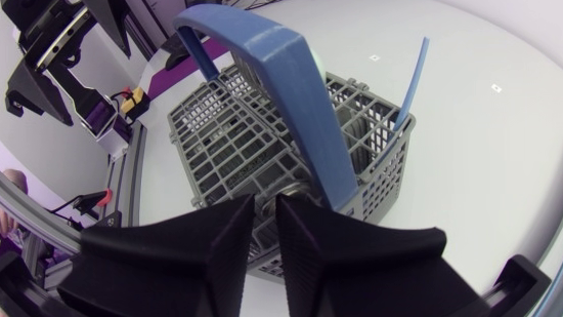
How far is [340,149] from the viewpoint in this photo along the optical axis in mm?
91

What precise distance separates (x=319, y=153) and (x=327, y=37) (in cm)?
48.6

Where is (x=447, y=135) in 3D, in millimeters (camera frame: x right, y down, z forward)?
(211, -23, 239)

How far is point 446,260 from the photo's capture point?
0.167 metres

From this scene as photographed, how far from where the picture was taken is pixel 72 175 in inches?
47.47

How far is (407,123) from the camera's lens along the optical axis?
0.449 feet

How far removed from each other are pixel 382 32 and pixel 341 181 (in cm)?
47.0

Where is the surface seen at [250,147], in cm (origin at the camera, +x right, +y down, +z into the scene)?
(-2.3, -0.8, 17.0)

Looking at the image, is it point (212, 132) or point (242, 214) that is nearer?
point (242, 214)

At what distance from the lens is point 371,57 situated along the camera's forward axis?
0.380m

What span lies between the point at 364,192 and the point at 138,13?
480.0 centimetres

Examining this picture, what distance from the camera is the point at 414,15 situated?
1.395 feet

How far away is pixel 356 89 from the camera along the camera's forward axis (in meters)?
0.164

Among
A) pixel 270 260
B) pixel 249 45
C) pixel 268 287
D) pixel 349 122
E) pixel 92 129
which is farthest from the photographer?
pixel 92 129

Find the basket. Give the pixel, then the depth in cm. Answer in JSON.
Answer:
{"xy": [226, 132], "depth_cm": 18.8}

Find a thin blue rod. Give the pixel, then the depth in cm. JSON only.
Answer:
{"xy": [416, 75], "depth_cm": 11.8}

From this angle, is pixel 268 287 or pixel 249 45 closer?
pixel 249 45

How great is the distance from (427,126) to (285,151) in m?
0.218

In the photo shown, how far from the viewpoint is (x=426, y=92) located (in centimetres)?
28.9
